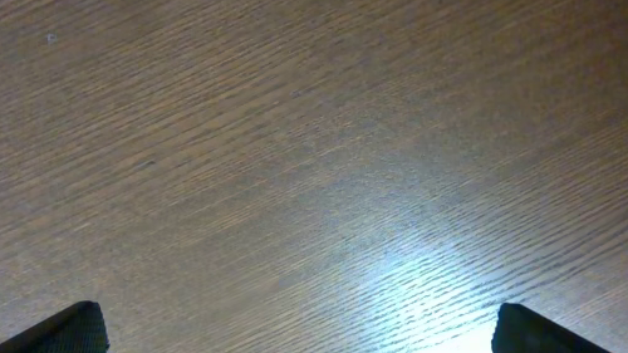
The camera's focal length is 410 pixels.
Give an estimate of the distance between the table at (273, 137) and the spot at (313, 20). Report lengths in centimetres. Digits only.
6.5
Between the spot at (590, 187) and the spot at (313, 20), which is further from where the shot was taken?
spot at (590, 187)
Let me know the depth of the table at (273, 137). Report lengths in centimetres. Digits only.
22.1
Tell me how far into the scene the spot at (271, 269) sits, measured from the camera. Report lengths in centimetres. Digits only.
23.6
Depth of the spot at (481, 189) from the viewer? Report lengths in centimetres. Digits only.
25.1
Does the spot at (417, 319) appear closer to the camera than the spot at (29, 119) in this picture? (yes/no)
no
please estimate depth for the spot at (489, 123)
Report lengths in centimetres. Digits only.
24.4
